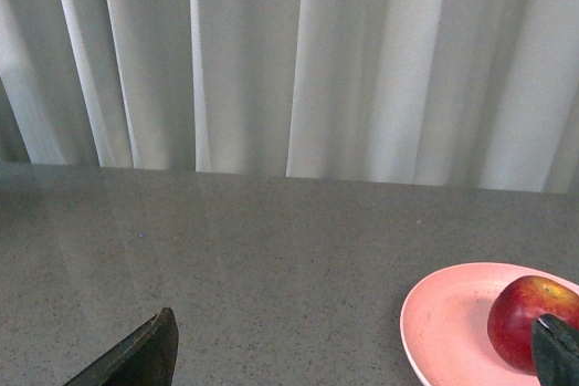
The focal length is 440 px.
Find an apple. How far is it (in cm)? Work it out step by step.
Position in the image: (529, 296)
Opposite edges: (495, 350), (570, 290)
Size in pixels = sqrt((570 - 495)^2 + (350 - 290)^2) = 96 px
True size: about 8.1 cm
Distance = focal length * true size / size in pixels = 440 * 8.1 / 96 = 37.1 cm
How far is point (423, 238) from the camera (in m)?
0.578
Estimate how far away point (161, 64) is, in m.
0.667
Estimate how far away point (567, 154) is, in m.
0.682
